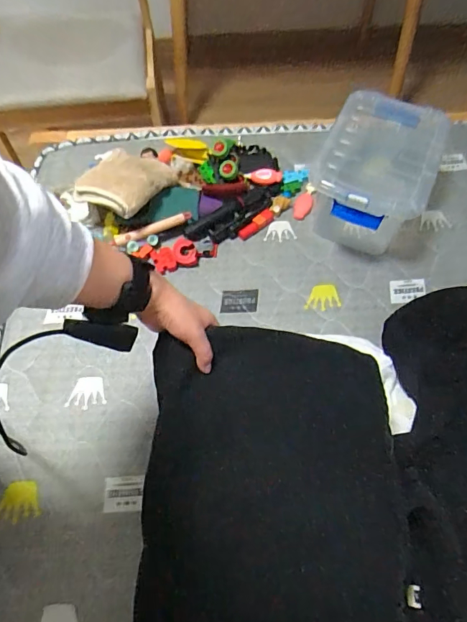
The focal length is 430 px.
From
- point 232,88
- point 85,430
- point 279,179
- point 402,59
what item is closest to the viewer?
point 85,430

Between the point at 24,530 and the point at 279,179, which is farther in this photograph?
the point at 279,179

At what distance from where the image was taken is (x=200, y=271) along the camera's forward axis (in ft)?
2.713

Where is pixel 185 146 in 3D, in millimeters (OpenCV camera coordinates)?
(-106, -359, 947)

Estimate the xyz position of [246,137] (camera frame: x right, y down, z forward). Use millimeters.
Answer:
(29, -403, 1006)

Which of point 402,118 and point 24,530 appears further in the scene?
point 402,118

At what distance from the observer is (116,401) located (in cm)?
71.8

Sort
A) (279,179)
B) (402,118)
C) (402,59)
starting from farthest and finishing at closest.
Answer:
(402,59) → (279,179) → (402,118)

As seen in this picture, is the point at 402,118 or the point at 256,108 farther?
the point at 256,108

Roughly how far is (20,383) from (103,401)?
0.504 ft

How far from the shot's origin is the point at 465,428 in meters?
0.611

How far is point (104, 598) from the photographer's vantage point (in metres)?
0.588

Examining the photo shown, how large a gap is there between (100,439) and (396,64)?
1638 millimetres

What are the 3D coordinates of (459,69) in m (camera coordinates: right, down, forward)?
(0.965, -1.033, 1.845)

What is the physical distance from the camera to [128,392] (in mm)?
722

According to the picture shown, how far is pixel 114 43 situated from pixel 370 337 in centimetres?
132.2

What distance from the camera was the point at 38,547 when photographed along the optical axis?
620mm

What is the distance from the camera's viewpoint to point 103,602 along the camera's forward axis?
587mm

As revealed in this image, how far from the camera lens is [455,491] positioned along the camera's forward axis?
551mm

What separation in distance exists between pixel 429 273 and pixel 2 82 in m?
1.819

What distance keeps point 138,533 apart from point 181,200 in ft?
1.903

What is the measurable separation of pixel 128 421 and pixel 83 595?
0.781 ft

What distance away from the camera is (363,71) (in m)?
1.691
